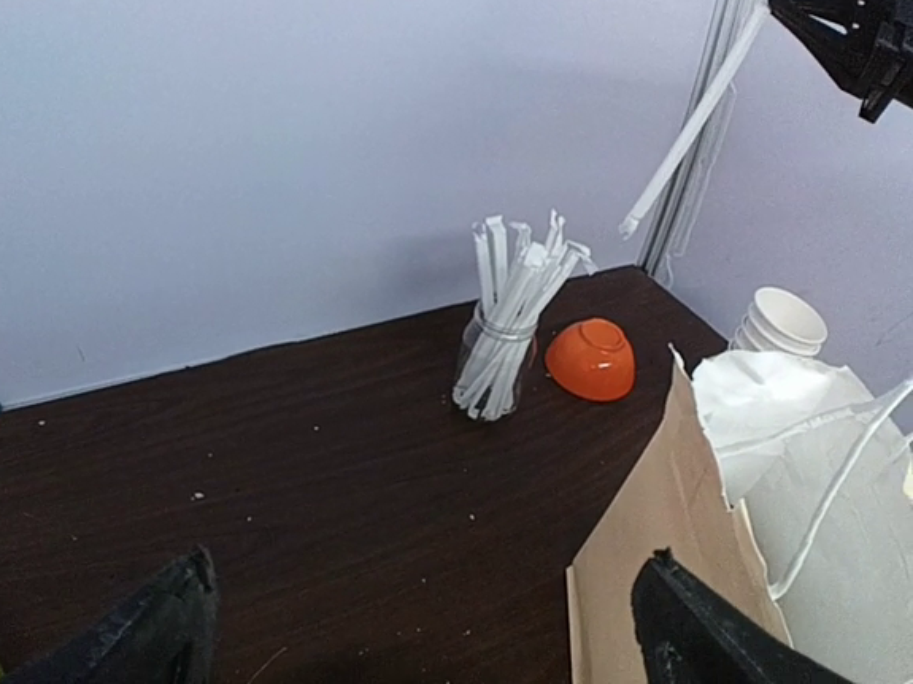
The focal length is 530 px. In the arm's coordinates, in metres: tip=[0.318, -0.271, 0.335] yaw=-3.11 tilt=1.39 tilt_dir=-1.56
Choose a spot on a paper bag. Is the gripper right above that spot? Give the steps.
Paper bag: at (670, 505)
Spot straight below the gripper: below the picture
Gap right in the picture ≈ 0.147 m
Gap up in the picture ≈ 0.107 m
Picture right, in the arm's axes = (cos(yaw), sin(yaw)) = (cos(-3.11), sin(-3.11)) = (-1.000, -0.032)
Picture up, in the arm's axes = (-sin(yaw), cos(yaw)) = (0.032, -1.000)
Move = gap right · picture right + gap up · picture up = 0.147 · (-1.000, -0.032) + 0.107 · (0.032, -1.000) = (-0.144, -0.112) m
Goal = tip + move = (0.318, -0.271) + (-0.144, -0.112) = (0.174, -0.383) m
Distance to move = √((-0.144)² + (-0.112)²) = 0.182 m
Lined up (within 0.02 m)? 0.182 ≥ 0.02, so no
